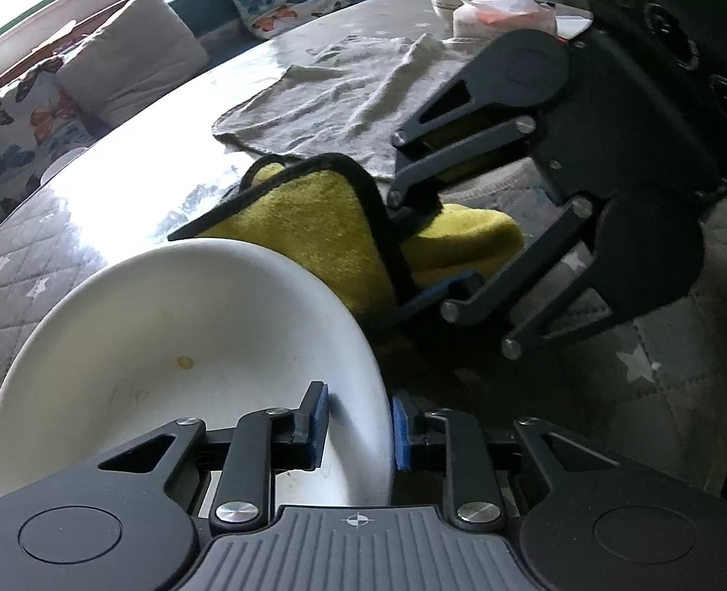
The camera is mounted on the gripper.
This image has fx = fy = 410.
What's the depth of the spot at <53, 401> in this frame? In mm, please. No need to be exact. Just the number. 167
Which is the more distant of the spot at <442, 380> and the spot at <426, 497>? spot at <442, 380>
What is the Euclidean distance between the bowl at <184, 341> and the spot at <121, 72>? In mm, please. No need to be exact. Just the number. 1605
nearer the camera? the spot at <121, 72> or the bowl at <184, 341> bowl at <184, 341>
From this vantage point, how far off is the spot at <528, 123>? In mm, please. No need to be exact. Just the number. 138
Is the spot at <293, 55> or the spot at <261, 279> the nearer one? spot at <261, 279>
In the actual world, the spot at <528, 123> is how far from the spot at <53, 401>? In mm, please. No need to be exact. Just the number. 260
